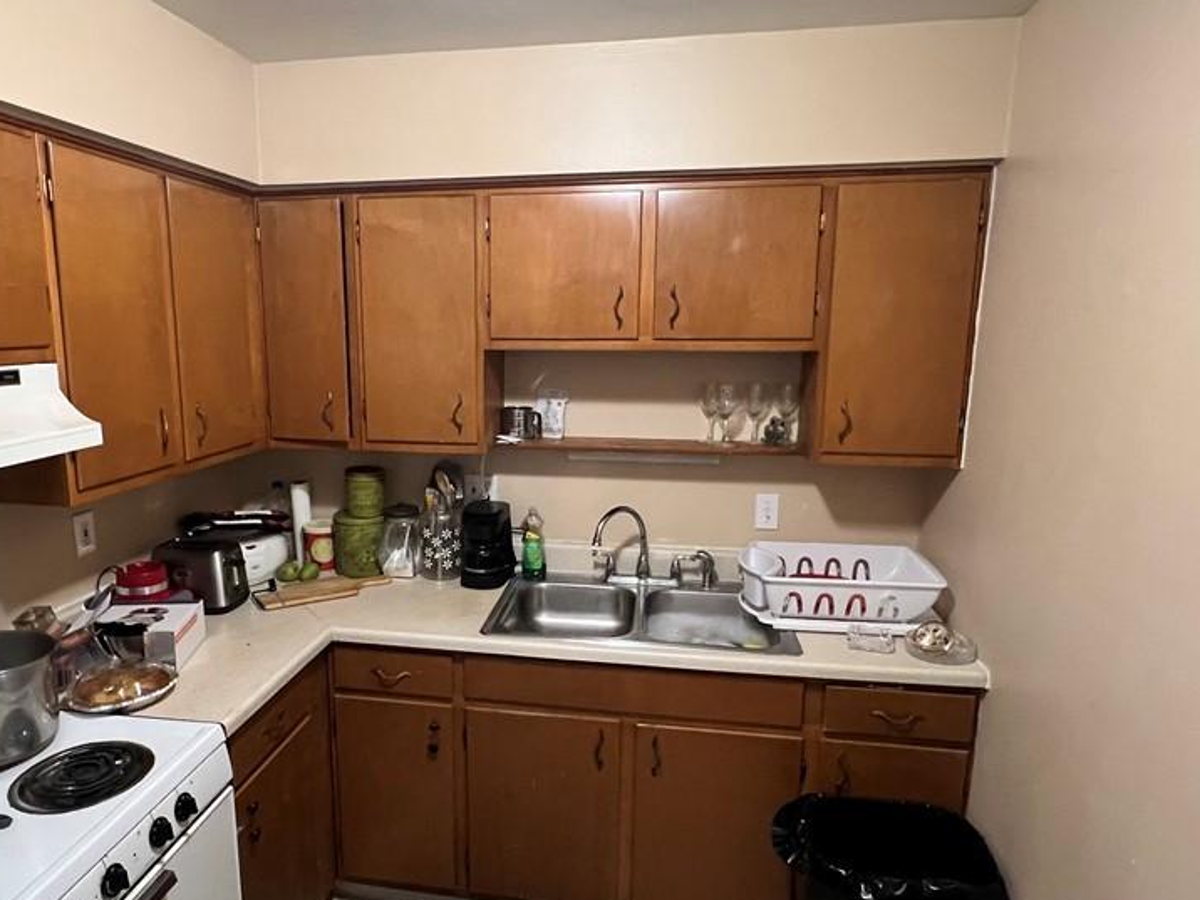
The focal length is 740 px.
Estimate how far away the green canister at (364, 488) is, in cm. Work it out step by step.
Edges: (364, 464), (364, 518)
True size ~ 18.2 cm
Size in pixels = 518 - 464 = 54 px
Depth = focal length * true size / size in pixels = 740 * 18.2 / 54 = 249.4 cm
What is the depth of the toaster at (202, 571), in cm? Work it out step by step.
Edges: (154, 556), (244, 556)
True size ~ 25.9 cm
Size in pixels = 244 - 154 = 90 px
Depth = focal length * true size / size in pixels = 740 * 25.9 / 90 = 213.0 cm
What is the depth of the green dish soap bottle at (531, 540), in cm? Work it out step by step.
Edges: (533, 508), (533, 581)
True size ~ 24.3 cm
Size in pixels = 581 - 508 = 73 px
Depth = focal length * true size / size in pixels = 740 * 24.3 / 73 = 246.3 cm
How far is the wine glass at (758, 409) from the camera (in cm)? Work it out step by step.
Edges: (758, 383), (758, 443)
True size ~ 19.3 cm
Size in pixels = 443 - 383 = 60 px
Depth = focal length * true size / size in pixels = 740 * 19.3 / 60 = 238.0 cm
